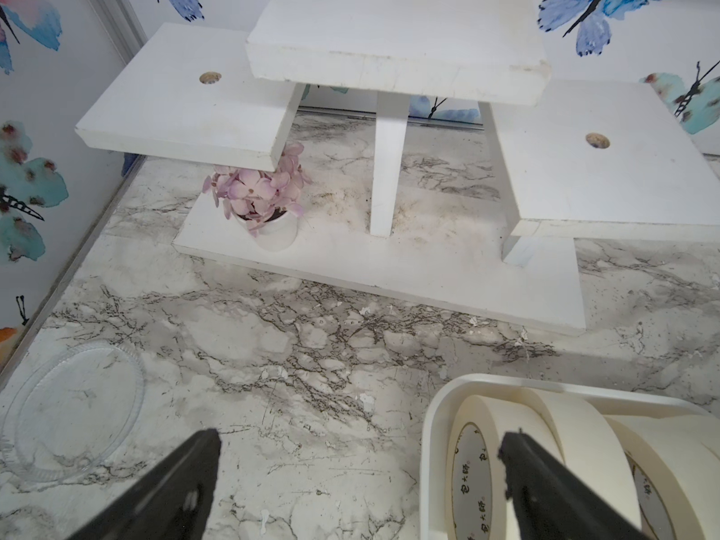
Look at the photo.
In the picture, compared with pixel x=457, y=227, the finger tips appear lower.
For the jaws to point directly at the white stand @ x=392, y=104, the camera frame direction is up.
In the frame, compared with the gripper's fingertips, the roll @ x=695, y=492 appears lower.
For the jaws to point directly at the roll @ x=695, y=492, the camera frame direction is down.
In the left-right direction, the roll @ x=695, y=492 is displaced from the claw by 188 mm to the right.
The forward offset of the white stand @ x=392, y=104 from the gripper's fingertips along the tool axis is 195 mm.
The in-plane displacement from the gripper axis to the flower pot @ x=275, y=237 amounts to 88 mm to the left and 23 mm down.
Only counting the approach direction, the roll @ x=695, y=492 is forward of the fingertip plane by 37 mm.
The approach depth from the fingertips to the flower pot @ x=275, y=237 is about 240 mm.
